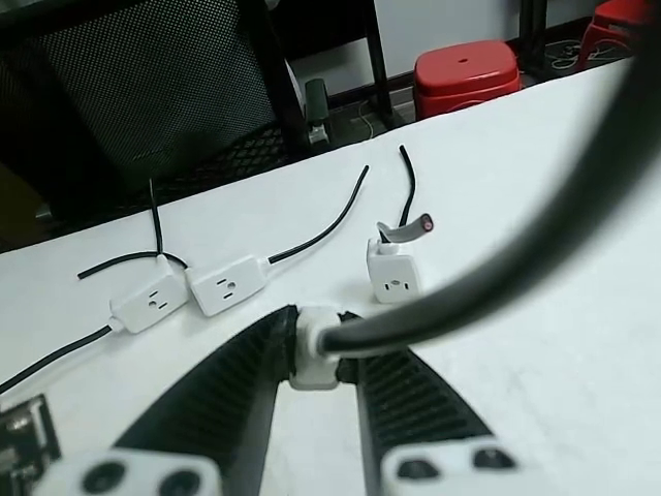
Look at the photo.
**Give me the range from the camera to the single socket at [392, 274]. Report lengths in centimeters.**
roughly 27.4 centimeters

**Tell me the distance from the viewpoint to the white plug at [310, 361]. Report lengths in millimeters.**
roughly 121 millimeters

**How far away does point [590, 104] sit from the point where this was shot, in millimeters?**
roughly 398 millimeters

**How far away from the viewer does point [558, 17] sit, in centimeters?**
roughly 159.4 centimeters

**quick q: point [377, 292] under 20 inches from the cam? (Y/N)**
Y

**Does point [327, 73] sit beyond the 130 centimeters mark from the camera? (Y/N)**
Y

